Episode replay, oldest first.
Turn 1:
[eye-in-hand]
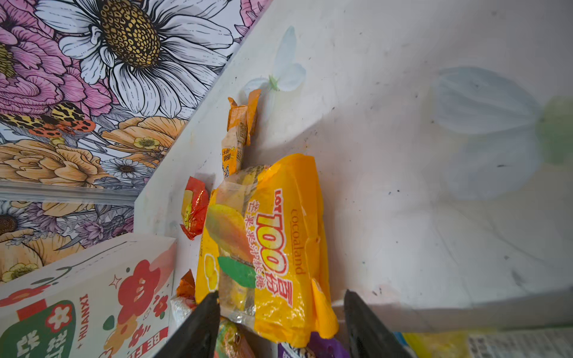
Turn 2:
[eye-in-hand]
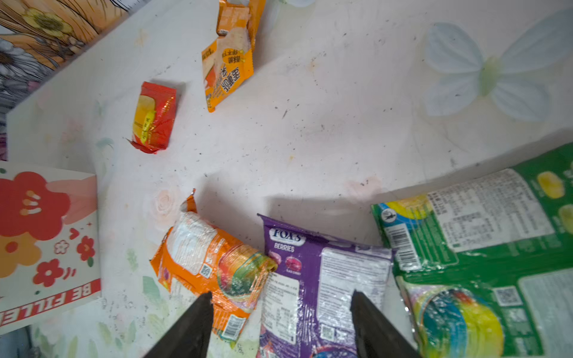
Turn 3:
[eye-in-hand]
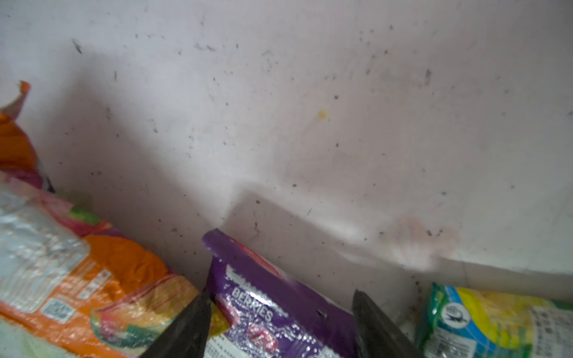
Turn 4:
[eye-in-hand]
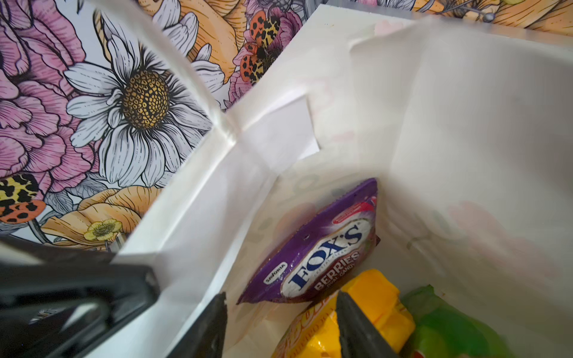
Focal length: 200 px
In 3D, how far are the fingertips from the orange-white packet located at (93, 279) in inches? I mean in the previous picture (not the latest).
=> The orange-white packet located at (93, 279) sits 3.2 inches from the gripper's fingertips.
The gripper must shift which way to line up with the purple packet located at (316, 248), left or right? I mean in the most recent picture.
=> The purple packet located at (316, 248) is positioned to the gripper's right.
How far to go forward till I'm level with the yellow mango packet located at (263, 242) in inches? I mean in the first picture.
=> The gripper's remaining advance to be level with the yellow mango packet located at (263, 242) is 2.4 inches.
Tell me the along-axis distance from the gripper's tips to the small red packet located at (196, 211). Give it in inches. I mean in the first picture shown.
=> The along-axis distance from the fingertips to the small red packet located at (196, 211) works out to 8.9 inches.
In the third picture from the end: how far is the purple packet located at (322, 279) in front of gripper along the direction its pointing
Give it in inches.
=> Depth-wise, along the approach, the purple packet located at (322, 279) lies in front of the fingers by 2.7 inches.
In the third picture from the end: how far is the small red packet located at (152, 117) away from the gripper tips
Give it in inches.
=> The small red packet located at (152, 117) is located 11.7 inches from the end effector's fingertips.
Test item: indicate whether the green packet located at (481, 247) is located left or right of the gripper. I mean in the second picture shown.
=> For alignment with the green packet located at (481, 247), the direction of travel is right.
